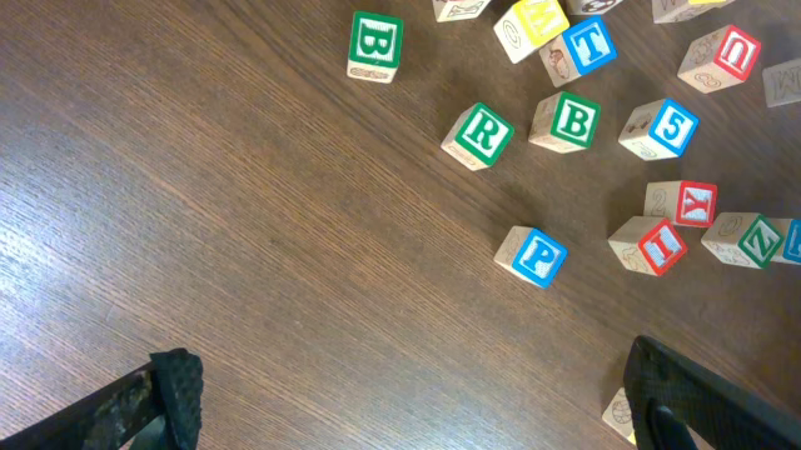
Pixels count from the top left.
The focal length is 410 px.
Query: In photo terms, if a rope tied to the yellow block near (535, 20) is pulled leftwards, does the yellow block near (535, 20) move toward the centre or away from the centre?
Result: toward the centre
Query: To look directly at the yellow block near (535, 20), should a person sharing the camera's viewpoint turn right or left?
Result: right
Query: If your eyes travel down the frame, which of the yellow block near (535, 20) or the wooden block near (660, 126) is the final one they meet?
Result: the wooden block
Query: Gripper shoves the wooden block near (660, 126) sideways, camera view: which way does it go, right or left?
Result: right
